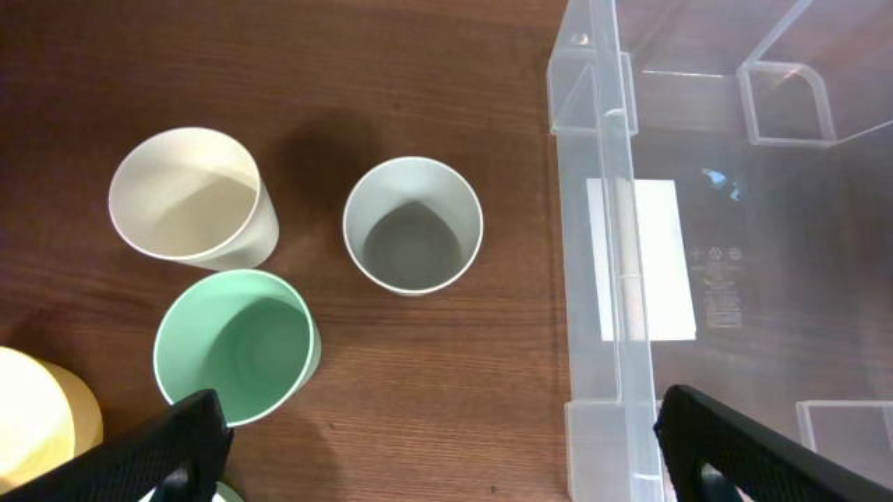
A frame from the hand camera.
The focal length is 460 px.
Nudging the yellow bowl @ (50, 419) so it sits nearer the image's vertical centre line means moving it which way, left or right?
right

To close the horizontal gap between the green cup @ (237, 340) and the gripper by moving only the gripper, should it be shifted right or left?
left

If things can only be pushed rightward in the camera's view, which of the green cup @ (237, 340) or the white cup @ (413, 216) should be pushed to widen the gap between them?
the white cup

If you convert top-origin pixel y to y-up coordinates using y' = height - y, which has the larger y', the white cup @ (413, 216) or the green cup @ (237, 340)?
the white cup

